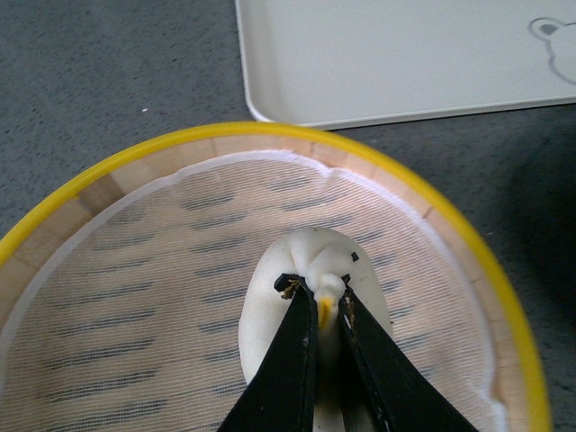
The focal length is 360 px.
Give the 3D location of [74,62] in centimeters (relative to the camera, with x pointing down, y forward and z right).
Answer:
(-13.7, 30.6, -18.4)

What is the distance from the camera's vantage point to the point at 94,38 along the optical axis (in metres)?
0.324

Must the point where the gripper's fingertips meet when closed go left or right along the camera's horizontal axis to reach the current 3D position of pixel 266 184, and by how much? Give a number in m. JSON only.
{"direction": "left", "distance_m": 0.020}

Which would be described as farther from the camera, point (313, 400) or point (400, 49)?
point (400, 49)

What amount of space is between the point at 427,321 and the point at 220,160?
0.423ft

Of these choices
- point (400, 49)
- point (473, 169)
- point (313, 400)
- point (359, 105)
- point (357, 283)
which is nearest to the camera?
point (313, 400)

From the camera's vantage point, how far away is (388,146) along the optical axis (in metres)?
0.252

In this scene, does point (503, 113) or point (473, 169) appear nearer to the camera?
point (473, 169)

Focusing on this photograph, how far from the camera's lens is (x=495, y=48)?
1.032 feet

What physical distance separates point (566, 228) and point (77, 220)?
281mm

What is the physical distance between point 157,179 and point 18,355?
3.82 inches

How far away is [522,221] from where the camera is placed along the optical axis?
22.6 cm

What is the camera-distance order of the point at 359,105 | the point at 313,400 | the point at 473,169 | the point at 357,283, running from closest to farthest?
the point at 313,400 → the point at 357,283 → the point at 473,169 → the point at 359,105

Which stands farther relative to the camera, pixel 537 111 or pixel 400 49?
pixel 400 49

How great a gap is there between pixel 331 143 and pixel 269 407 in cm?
13.8

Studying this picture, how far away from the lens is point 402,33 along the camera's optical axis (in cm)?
32.5

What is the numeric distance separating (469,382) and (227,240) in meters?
0.126

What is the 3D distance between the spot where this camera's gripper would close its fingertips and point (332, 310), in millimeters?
19

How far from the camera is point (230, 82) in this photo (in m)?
0.286

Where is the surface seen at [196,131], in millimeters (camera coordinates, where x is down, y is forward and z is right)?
(-44, 176, -45)

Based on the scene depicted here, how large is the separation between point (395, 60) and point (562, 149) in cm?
14.3

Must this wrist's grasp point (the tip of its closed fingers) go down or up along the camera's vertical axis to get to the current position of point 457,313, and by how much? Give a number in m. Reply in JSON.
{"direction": "down", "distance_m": 0.019}

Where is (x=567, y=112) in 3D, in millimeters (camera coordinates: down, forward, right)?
(-84, 274, 216)

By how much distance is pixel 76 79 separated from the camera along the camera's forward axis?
0.967 feet

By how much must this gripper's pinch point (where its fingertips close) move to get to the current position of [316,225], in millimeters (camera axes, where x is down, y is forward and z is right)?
(-19, 87, 6)

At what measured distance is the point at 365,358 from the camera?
0.228ft

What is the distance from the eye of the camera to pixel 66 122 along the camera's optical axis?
269mm
